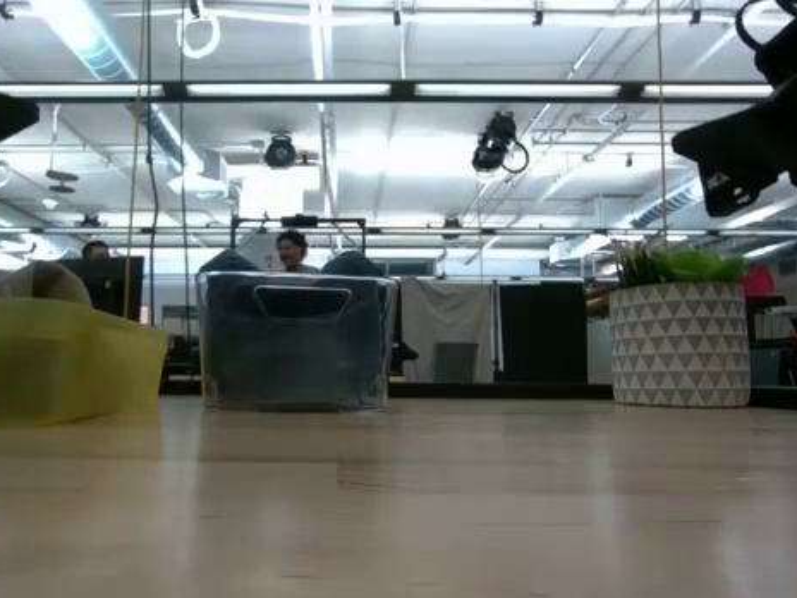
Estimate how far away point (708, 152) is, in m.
0.37
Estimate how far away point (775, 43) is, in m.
0.40
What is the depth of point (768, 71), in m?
0.41
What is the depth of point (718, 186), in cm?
45.6
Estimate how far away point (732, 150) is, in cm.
36.2
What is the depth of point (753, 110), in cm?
36.2
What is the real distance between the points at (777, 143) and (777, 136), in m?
0.01
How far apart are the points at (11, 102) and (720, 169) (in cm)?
47.3
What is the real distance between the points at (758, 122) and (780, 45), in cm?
8.0
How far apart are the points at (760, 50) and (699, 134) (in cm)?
10.5
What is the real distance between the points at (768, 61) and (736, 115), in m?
0.09
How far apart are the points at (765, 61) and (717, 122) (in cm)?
9.4
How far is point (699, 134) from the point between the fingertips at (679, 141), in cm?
1.2
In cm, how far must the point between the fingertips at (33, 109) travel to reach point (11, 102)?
1.3
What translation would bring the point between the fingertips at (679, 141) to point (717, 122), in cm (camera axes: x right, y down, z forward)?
1.9, -1.0, -0.9
